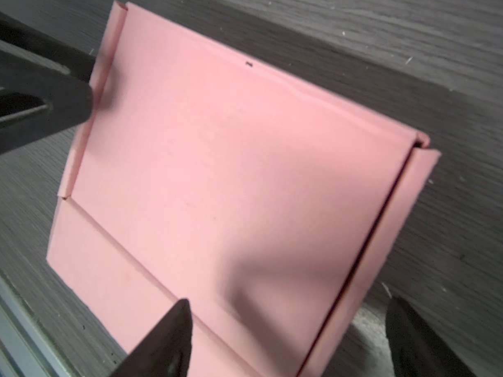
Prompt: Horizontal alignment with the pink paper box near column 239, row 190 requires moving which way, left or right?
A. left
B. right
Response: A. left

Prompt: Tell me the distance between the camera and the pink paper box.
A. 10.8 cm
B. 5.7 cm
Response: A. 10.8 cm

